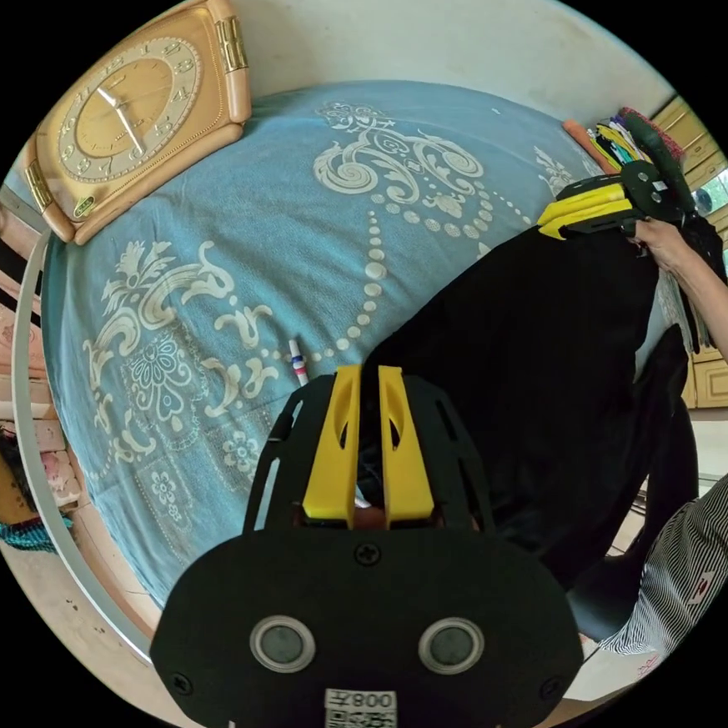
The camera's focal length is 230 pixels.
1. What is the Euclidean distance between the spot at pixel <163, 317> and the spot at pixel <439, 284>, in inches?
12.9 in
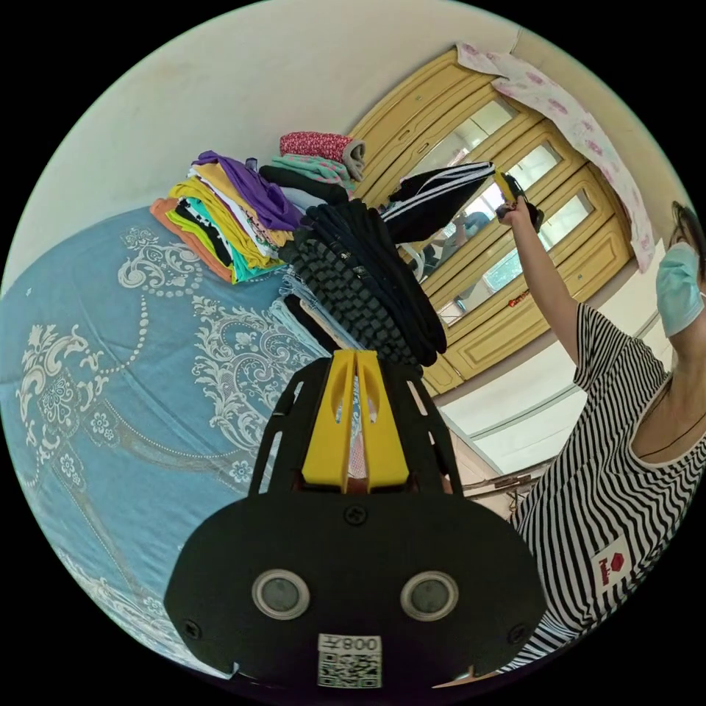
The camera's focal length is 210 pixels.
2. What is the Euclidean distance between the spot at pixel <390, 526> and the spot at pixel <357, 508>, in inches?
0.4 in
